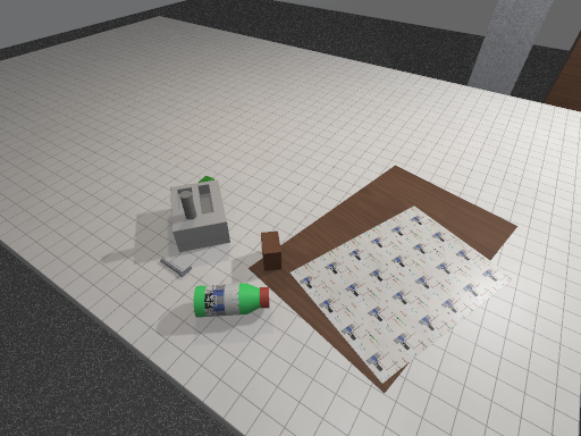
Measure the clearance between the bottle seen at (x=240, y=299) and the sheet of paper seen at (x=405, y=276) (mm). 55 millimeters.
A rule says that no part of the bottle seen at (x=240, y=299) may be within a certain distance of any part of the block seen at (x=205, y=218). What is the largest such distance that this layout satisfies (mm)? 100 millimeters.
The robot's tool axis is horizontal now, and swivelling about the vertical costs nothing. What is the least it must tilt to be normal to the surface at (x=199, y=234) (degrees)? 0 deg.
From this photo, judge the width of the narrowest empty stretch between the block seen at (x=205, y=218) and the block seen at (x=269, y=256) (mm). 59 millimeters.
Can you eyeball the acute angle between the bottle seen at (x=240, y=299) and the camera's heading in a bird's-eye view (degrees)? 85 deg.
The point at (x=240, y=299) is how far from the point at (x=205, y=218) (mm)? 166 millimeters.
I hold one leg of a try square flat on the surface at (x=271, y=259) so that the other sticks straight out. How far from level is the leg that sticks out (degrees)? 1 deg.
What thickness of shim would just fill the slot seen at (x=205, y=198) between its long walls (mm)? 20 millimeters.
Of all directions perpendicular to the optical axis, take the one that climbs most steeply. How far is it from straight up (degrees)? 44 deg.
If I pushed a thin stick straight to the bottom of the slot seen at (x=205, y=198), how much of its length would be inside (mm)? 21 millimeters.
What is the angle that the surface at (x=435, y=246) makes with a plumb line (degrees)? 90 deg.
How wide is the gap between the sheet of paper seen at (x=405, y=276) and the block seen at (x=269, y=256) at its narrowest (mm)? 15 millimeters.
